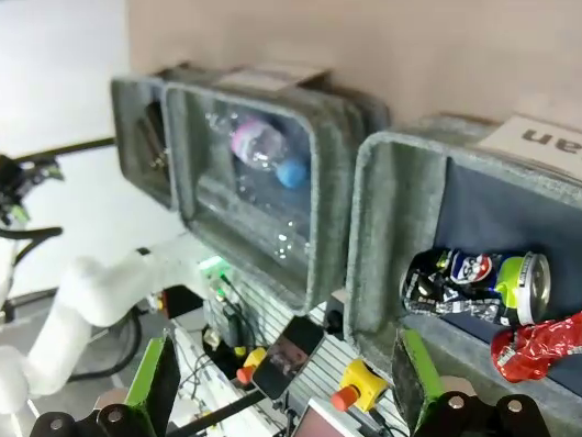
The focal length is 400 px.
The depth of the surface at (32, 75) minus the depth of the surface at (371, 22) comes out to 617 mm.
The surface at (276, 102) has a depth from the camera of 353 mm.
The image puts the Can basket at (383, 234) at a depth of 345 mm.
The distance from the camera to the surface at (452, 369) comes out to 351 mm.
